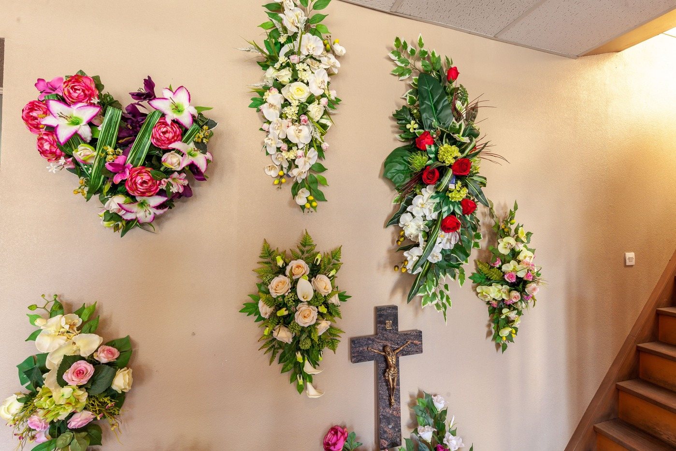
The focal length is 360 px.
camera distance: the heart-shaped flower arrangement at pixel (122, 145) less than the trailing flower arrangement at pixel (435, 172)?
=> Yes.
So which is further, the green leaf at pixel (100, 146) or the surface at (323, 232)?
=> The surface at (323, 232).
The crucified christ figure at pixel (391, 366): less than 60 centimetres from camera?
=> No.
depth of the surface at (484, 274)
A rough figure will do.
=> 131 centimetres.
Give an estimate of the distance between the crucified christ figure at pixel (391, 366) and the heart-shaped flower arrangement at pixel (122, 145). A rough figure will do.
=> 101 centimetres.
